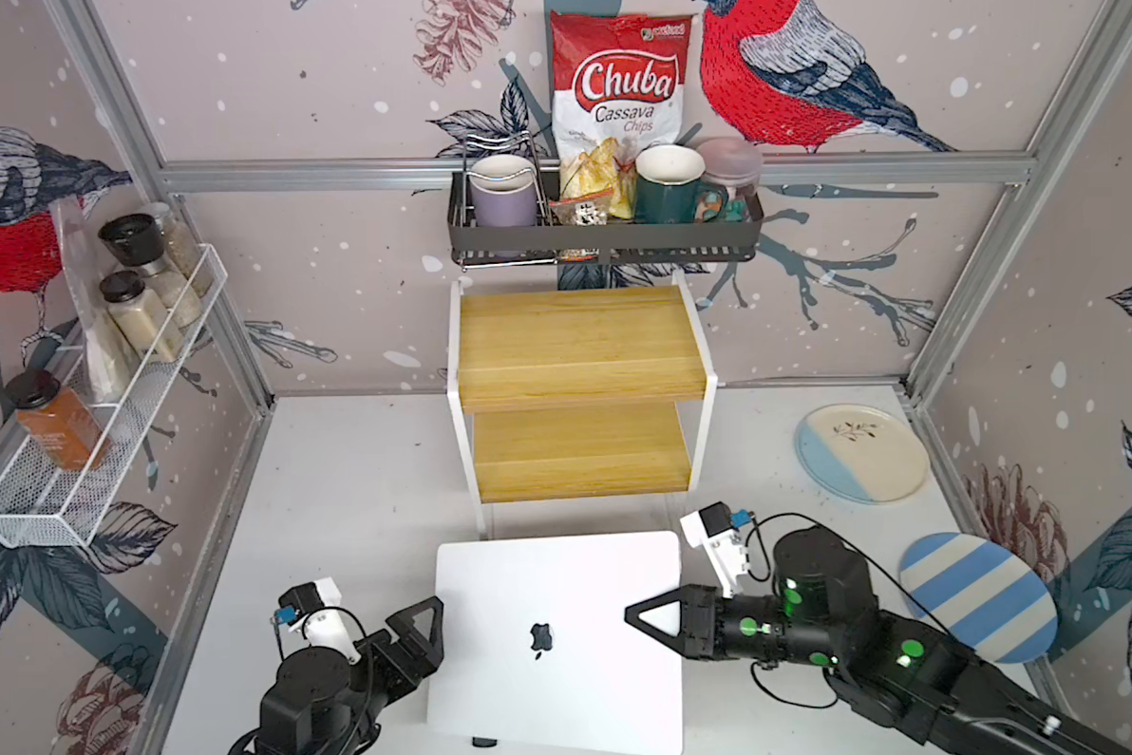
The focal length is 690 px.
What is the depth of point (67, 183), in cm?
80.5
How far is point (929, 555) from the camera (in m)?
1.012
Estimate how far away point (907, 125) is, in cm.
94.0
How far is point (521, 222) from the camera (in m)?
0.855
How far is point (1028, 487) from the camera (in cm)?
100.0
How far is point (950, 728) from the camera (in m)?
0.504
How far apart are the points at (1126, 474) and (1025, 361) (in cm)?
23.5
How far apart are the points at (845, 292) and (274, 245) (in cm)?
93.3
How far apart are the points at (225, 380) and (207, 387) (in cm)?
6.5
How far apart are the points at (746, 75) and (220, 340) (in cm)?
90.1
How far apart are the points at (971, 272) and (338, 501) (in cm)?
105.8
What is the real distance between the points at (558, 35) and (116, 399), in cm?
61.9
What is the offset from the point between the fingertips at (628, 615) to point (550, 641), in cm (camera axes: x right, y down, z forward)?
-7.9, 3.8, 4.3
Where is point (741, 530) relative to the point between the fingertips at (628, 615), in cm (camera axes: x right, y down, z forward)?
10.9, -8.8, -1.9
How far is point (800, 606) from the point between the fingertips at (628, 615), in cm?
18.5
